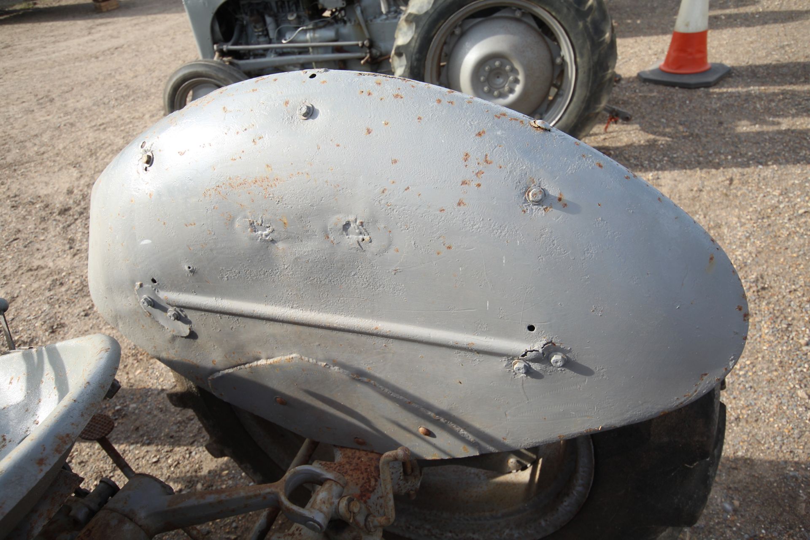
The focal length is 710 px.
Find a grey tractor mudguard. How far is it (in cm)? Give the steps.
Location: (405, 270)
Endpoints: (94, 211), (745, 328)
Apparent size = √((745 − 94)² + (328 − 211)²) = 661 px
Real size ≈ 111.1 cm
Depth = focal length × real size ÷ apparent size = 710 × 111.1 ÷ 661 = 119.3 cm
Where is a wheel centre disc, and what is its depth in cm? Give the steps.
Location: (503, 63)
Endpoints: (453, 46), (552, 80)
Apparent size = √((552 − 453)² + (80 − 46)²) = 105 px
Real size ≈ 38.3 cm
Depth = focal length × real size ÷ apparent size = 710 × 38.3 ÷ 105 = 259.0 cm
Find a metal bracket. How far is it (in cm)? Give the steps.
Location: (163, 311)
Endpoints: (135, 287), (189, 333)
Apparent size = √((189 − 135)² + (333 − 287)²) = 71 px
Real size ≈ 13.0 cm
Depth = focal length × real size ÷ apparent size = 710 × 13.0 ÷ 71 = 130.0 cm
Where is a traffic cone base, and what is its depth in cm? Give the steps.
Location: (685, 78)
Endpoints: (638, 77), (730, 71)
Apparent size = √((730 − 638)² + (77 − 71)²) = 92 px
Real size ≈ 40.9 cm
Depth = focal length × real size ÷ apparent size = 710 × 40.9 ÷ 92 = 315.6 cm
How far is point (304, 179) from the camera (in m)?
1.174
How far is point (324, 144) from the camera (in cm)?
117.4
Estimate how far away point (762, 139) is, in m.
2.664
